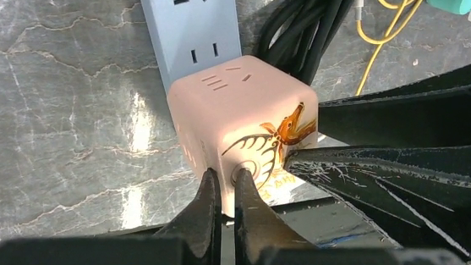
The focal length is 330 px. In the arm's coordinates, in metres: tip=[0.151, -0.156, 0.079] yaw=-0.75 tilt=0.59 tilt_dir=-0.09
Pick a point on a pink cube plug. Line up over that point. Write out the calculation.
Pink cube plug: at (241, 114)
Where the gripper would land: (170, 108)
Offset right in the picture ≈ 0.006 m
Offset up in the picture ≈ 0.030 m
Picture right, in the arm's axes = (cos(yaw), sin(yaw)) = (cos(-0.75), sin(-0.75)) = (0.732, -0.682)
Picture up, in the arm's axes = (-sin(yaw), cos(yaw)) = (0.682, 0.732)
Move = offset right × picture right + offset up × picture up = 0.006 × (0.732, -0.682) + 0.030 × (0.682, 0.732) = (0.025, 0.018) m
Target = tip + move = (0.151, -0.156) + (0.025, 0.018) = (0.176, -0.138) m
Distance to move = √(0.025² + 0.018²) = 0.031 m
Lined up before moving (within 0.02 m)? 0.031 ≥ 0.02, so no
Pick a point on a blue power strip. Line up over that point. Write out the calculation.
Blue power strip: at (194, 8)
Where the gripper would land: (170, 108)
Offset right in the picture ≈ 0.009 m
Offset up in the picture ≈ 0.063 m
Picture right, in the arm's axes = (cos(yaw), sin(yaw)) = (cos(-0.75), sin(-0.75)) = (0.732, -0.682)
Picture up, in the arm's axes = (-sin(yaw), cos(yaw)) = (0.682, 0.732)
Move = offset right × picture right + offset up × picture up = 0.009 × (0.732, -0.682) + 0.063 × (0.682, 0.732) = (0.050, 0.040) m
Target = tip + move = (0.151, -0.156) + (0.050, 0.040) = (0.201, -0.116) m
Distance to move = √(0.050² + 0.040²) = 0.064 m
Lined up before moving (within 0.02 m)? 0.064 ≥ 0.02, so no
